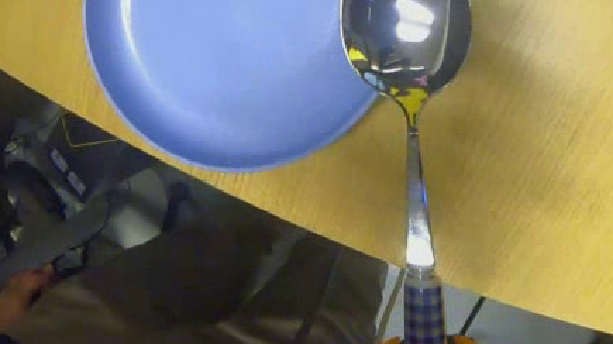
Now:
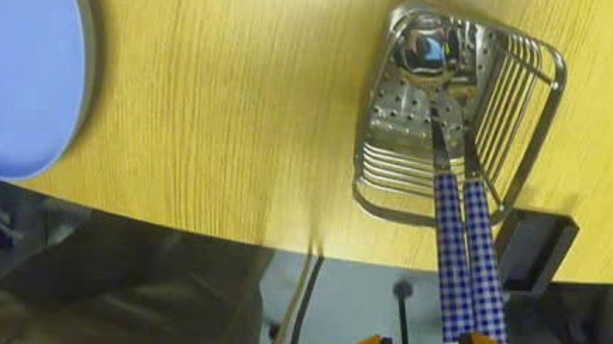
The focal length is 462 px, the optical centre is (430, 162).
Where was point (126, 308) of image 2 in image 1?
[247, 332]
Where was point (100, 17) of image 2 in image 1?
hidden
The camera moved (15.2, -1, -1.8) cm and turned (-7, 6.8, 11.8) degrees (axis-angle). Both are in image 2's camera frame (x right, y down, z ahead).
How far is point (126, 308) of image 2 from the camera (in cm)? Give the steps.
In image 1: (247, 332)
Lens distortion: too large to triangulate
Estimated depth: about 40.5 cm
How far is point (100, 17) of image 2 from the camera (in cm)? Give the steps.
In image 1: hidden, so can't triangulate
Estimated depth: about 23.4 cm
